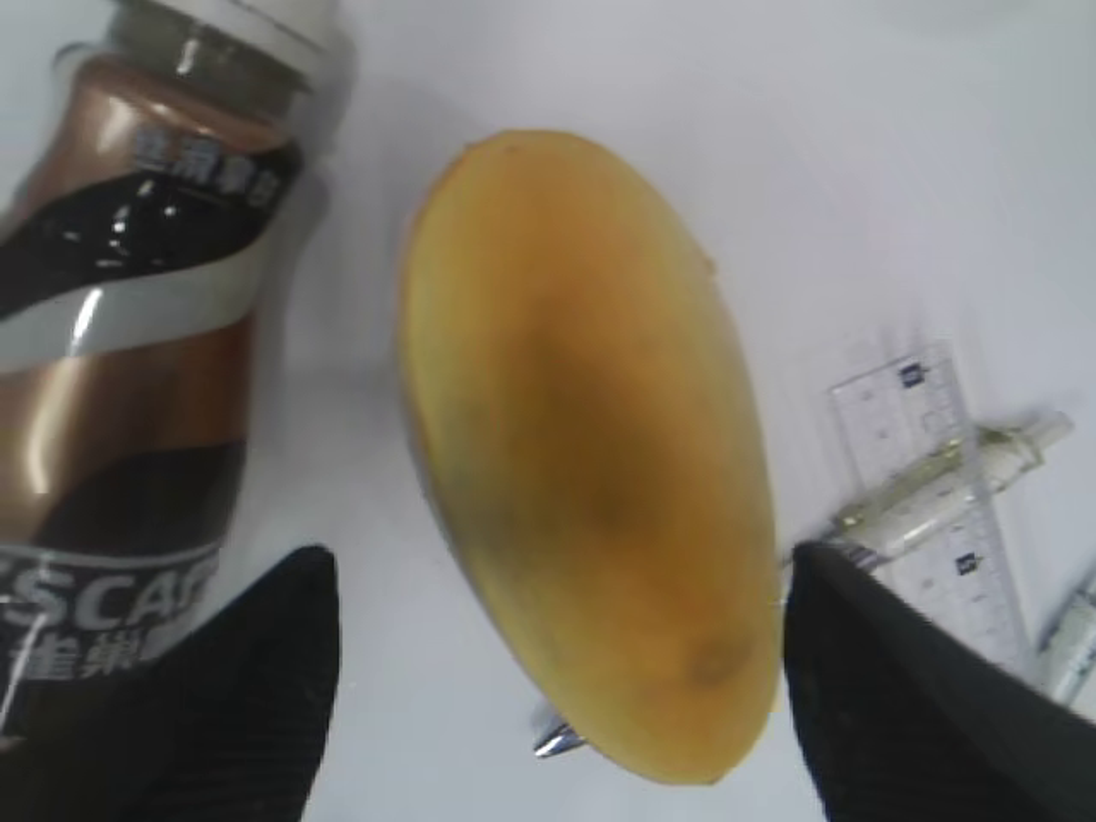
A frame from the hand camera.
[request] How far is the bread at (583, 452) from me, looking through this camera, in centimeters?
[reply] Measured from the camera, the bread at (583, 452) is 12.2 cm away.
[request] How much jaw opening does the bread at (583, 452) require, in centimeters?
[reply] The true width of the bread at (583, 452) is 5.6 cm.
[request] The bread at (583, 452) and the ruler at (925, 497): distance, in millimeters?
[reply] Going straight from the bread at (583, 452) to the ruler at (925, 497) covers 109 mm.
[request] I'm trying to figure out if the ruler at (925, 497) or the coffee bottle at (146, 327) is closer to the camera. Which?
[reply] From the camera's viewpoint, the closer of the ruler at (925, 497) and the coffee bottle at (146, 327) is the coffee bottle.
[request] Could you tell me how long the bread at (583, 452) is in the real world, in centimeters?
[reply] Taking its longest dimension, the bread at (583, 452) measures about 11.1 cm.
